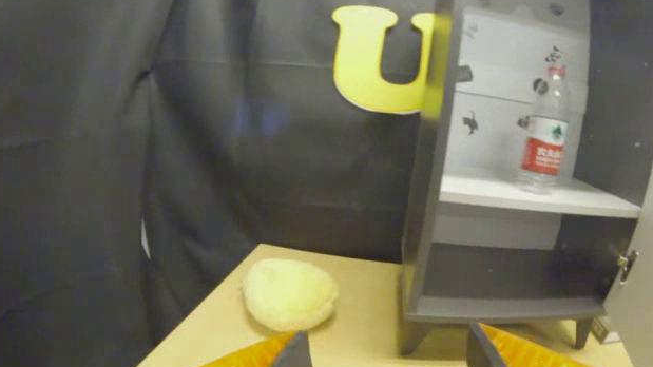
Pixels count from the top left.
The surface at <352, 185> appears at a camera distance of 85.8 cm.
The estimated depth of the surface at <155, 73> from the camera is 83.3 cm.
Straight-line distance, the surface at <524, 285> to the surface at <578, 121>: 44.6 cm.
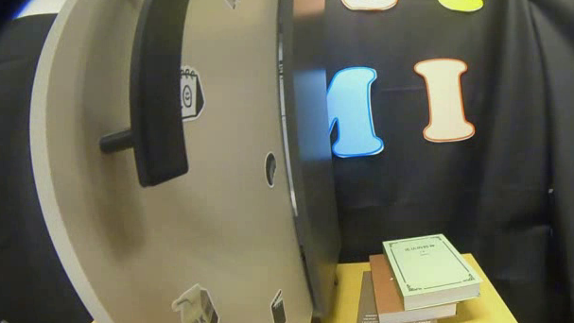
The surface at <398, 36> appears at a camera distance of 76.8 cm.
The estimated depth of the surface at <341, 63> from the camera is 79.0 cm.
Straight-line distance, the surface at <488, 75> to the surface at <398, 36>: 29.3 cm.
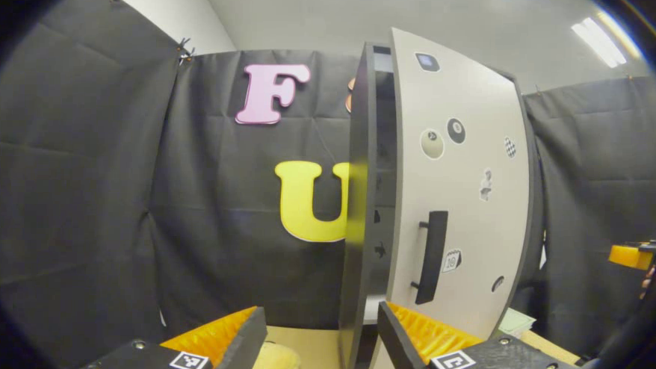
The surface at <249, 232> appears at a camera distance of 79.2 cm.
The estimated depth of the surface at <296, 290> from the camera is 79.0 cm.
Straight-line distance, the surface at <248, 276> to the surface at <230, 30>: 286.1 cm.
